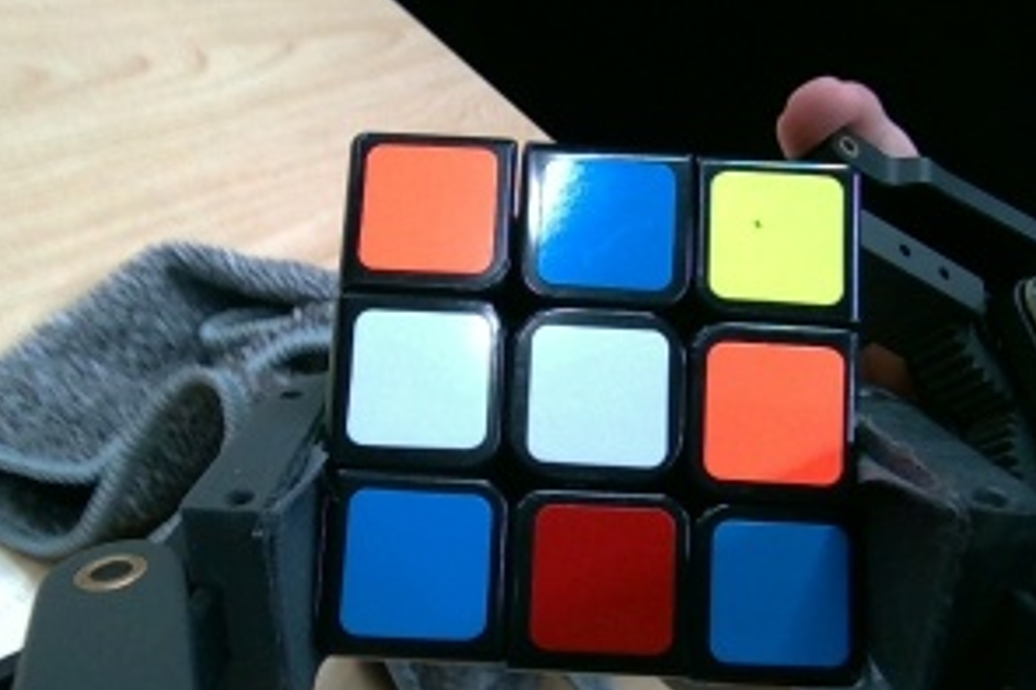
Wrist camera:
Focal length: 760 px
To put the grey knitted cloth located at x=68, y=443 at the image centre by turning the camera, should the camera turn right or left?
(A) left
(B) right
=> A
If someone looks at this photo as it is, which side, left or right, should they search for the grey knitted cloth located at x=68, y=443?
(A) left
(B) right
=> A
